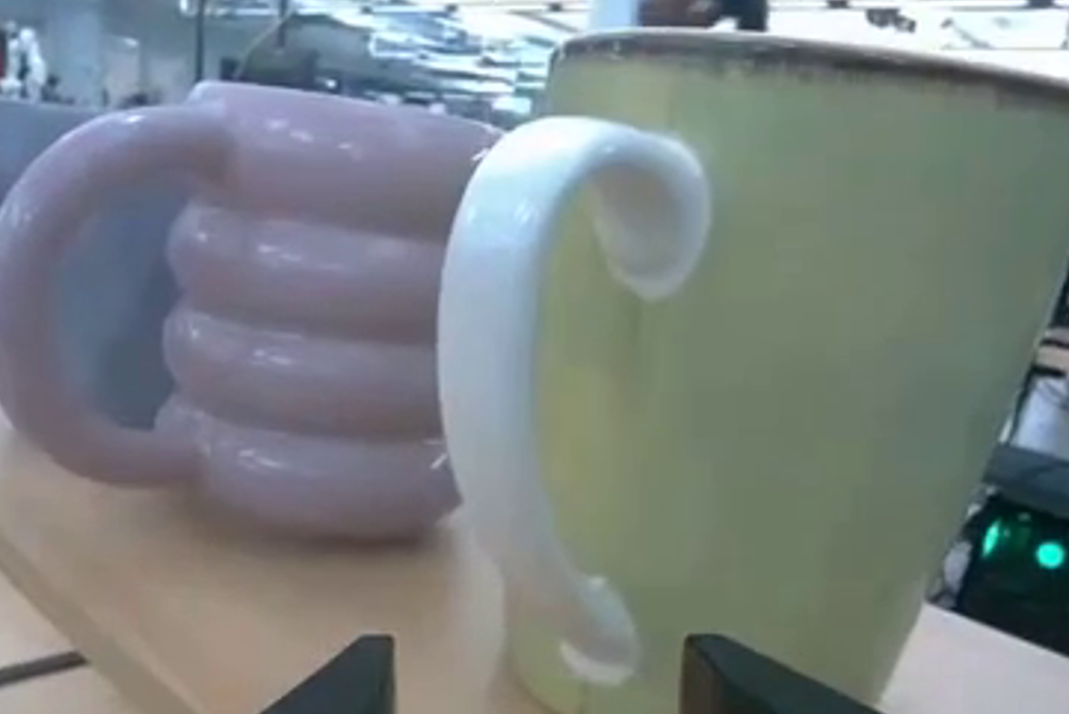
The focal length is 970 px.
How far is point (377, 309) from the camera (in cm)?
22.4
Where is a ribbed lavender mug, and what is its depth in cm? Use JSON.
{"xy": [300, 419], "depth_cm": 23.1}
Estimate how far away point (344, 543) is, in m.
0.253
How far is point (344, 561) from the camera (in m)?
0.242
